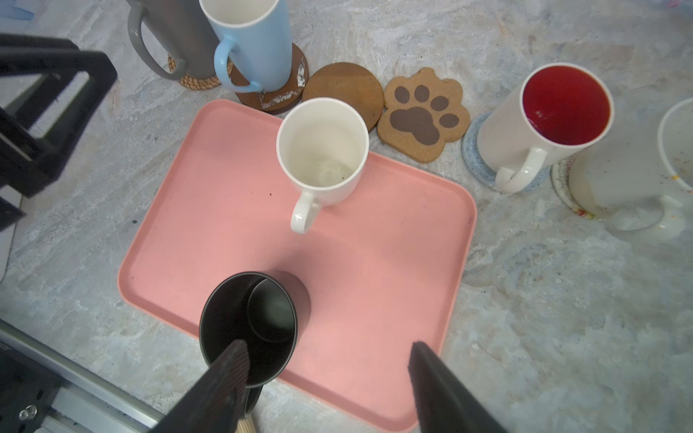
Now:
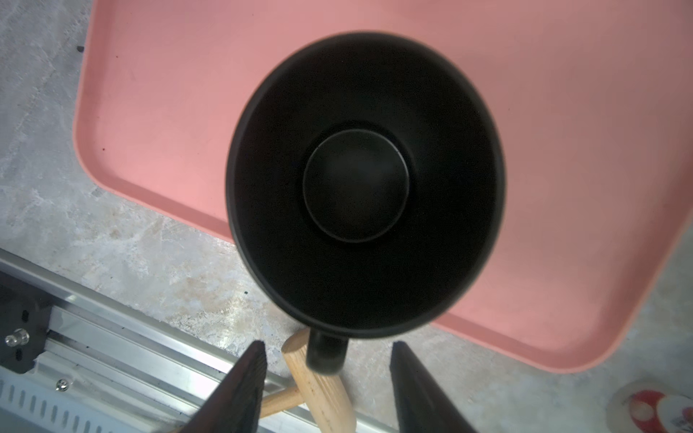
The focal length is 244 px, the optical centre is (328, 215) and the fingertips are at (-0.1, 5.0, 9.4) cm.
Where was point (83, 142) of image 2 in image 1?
[123, 273]
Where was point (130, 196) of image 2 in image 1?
[141, 307]
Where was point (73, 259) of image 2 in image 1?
[88, 350]
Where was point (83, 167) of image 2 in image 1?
[118, 288]
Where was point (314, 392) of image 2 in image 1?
out of view
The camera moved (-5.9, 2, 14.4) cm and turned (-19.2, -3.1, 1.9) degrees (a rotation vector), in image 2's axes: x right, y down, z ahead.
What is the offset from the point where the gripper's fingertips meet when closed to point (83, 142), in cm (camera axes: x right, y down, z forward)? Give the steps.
Same point in image 1: (123, 273)
Lens distortion: small
Corrected for the turn = (123, 273) rotated by (19.2, 3.1, -1.9) degrees = (150, 196)
Shift in x = 150 - 83 = 67 px
Pixels from centre = 150 - 328 = -178 px
Depth = (focal length * move right - pixels from centre * move ahead) / shift = (244 * (-5.9) - (-178) * 14.4) / 67 = (-1439.6 - (-2563.2)) / 67 = 1123.6 / 67 = 16.8 cm
Right of the camera ≈ -16.8 cm
Down from the camera ≈ -4.8 cm
Offset = (right, down, depth) - fingertips = (-16.8, -4.8, 16.8) - (-0.1, 5.0, 9.4) = (-16.7, -9.8, 7.4) cm
Between the fingers? no
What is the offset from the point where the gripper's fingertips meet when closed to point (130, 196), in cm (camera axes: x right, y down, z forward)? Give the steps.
Same point in image 1: (141, 307)
Lens distortion: small
Corrected for the turn = (141, 307) rotated by (19.2, 3.1, -1.9) degrees = (174, 225)
Shift in x = 174 - 130 = 44 px
Pixels from centre = 174 - 328 = -154 px
Depth = (focal length * move right - pixels from centre * move ahead) / shift = (244 * (-5.9) - (-154) * 14.4) / 44 = (-1439.6 - (-2217.6)) / 44 = 778 / 44 = 17.7 cm
Right of the camera = (x - centre x) * depth / focal length = (130 - 328) * 17.7 / 244 = -14.4 cm
Down from the camera = (y - centre y) * depth / focal length = (196 - 215) * 17.7 / 244 = -1.4 cm
Offset = (right, down, depth) - fingertips = (-14.4, -1.4, 17.7) - (-0.1, 5.0, 9.4) = (-14.3, -6.4, 8.3) cm
Between the fingers? no
